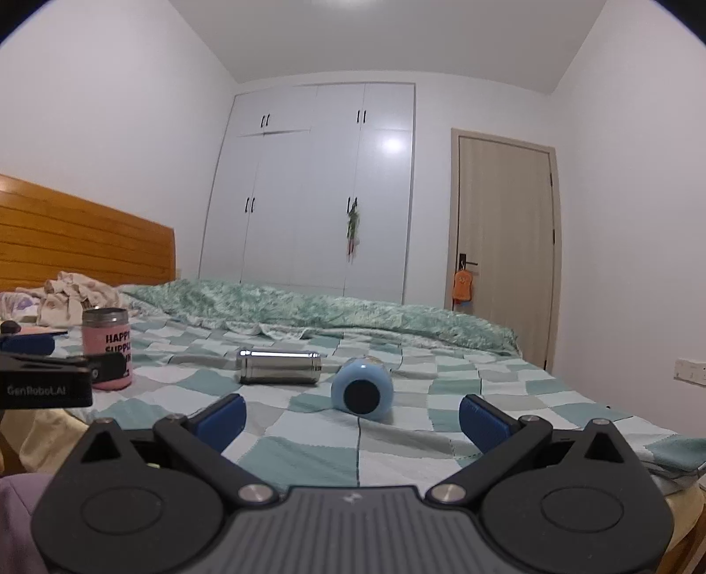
please estimate depth for the blue cup at (362, 392) 40 cm.
From this vantage point, how far off is pixel (282, 261)? 242 cm.
Depth estimate for the soft bedsheet at (309, 446), please. 30 cm.
How far off is pixel (558, 143) from whoever took this picture? 209 cm.
Can you tell how far pixel (154, 560) is from the camera? 3 cm.
When you look at this picture and think about how far things are from the camera, which would you say is nearer, pixel (254, 128) or pixel (367, 457)? Pixel (367, 457).
Measure how far the soft bedsheet at (309, 446) and the blue cup at (362, 392) are from each other. 11 cm.
